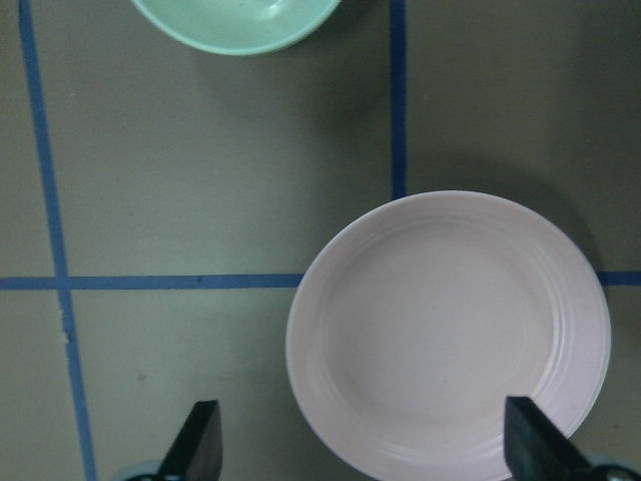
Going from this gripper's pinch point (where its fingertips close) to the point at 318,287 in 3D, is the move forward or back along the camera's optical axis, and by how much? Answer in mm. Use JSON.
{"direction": "forward", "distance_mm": 144}

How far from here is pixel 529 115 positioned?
0.975 feet

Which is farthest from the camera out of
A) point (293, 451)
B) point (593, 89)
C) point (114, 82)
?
point (293, 451)

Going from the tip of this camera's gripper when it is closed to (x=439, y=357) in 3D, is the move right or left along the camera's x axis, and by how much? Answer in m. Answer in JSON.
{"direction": "right", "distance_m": 0.068}

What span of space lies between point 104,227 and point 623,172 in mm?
353

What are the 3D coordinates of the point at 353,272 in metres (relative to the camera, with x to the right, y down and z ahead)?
(0.019, 0.022, 0.310)

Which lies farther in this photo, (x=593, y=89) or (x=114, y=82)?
(x=114, y=82)

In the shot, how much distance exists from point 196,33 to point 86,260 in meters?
0.180

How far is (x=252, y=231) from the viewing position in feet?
1.061

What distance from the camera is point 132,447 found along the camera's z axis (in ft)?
1.179

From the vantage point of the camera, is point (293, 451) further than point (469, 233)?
Yes

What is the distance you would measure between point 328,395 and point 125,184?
203mm

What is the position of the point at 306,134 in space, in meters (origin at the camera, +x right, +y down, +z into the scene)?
(-0.012, -0.070, 0.309)

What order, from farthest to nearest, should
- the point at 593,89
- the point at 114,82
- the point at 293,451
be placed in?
the point at 293,451
the point at 114,82
the point at 593,89

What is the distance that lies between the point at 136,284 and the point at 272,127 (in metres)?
0.149

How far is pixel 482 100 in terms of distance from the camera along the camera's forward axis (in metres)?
0.297

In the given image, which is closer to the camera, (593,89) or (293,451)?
(593,89)

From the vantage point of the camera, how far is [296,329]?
0.307m

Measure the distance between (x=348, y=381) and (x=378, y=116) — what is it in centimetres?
18.3

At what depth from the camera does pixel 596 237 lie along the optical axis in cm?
30.8

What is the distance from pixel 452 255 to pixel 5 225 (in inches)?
12.53

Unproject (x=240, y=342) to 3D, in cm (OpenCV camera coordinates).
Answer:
(-6.1, 7.5, 33.8)

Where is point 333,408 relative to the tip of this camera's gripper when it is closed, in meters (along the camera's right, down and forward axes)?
(-0.006, 0.059, 0.161)

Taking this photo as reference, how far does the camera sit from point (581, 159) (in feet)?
0.983

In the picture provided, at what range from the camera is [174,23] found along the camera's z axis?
0.855 ft

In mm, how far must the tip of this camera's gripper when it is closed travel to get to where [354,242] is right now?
148

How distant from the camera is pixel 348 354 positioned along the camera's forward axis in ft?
1.069
